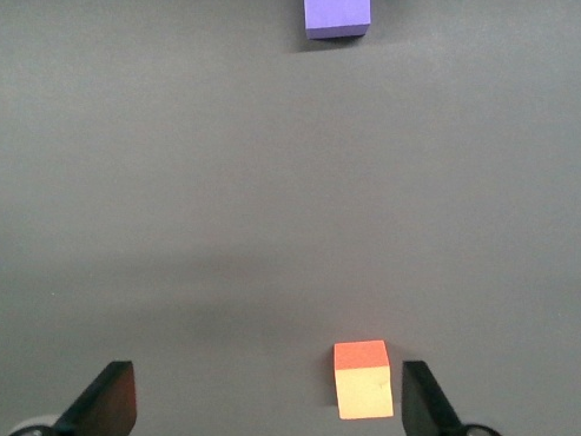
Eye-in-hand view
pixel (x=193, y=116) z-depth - 52 cm
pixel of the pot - Not in the image
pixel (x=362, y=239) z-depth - 53 cm
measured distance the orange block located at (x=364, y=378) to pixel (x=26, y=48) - 53 cm
